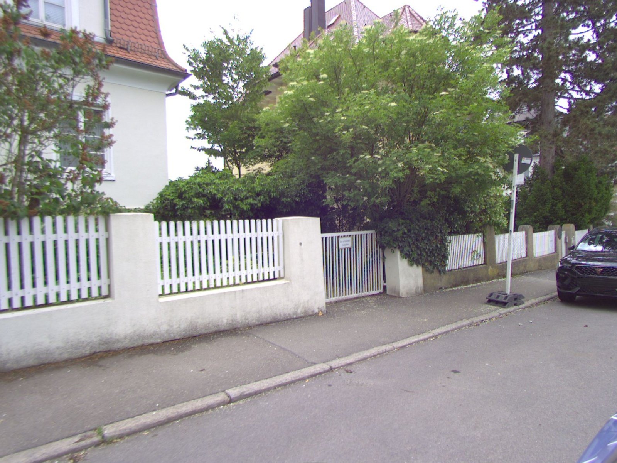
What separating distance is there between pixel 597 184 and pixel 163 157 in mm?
16826

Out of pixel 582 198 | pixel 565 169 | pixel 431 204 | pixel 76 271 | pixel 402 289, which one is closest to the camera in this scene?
pixel 76 271

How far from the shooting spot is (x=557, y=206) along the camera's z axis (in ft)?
53.5

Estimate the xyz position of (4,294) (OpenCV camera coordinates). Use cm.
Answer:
(-319, 64, 408)

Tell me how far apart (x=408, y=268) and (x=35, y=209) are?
6646mm

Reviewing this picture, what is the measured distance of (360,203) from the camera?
8.80 metres

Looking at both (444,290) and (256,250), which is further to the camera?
(444,290)

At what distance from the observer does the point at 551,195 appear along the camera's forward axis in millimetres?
16222

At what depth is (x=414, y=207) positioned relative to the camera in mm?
9195

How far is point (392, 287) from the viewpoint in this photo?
27.4ft

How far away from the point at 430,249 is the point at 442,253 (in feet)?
1.95

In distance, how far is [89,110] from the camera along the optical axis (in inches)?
166

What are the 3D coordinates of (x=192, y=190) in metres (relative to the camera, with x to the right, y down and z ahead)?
(-2.71, -0.92, 9.01)

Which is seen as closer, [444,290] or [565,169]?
[444,290]

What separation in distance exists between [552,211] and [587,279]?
34.1 ft

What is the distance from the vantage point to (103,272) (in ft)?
15.0

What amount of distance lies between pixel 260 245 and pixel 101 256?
225 cm

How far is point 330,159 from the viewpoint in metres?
8.25

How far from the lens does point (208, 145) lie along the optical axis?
1347 centimetres

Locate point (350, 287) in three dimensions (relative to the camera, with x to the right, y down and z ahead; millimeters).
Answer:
(926, 1183, 8380)

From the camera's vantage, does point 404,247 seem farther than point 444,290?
No

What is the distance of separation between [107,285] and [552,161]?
19209 millimetres

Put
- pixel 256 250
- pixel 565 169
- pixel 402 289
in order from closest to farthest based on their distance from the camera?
pixel 256 250 < pixel 402 289 < pixel 565 169
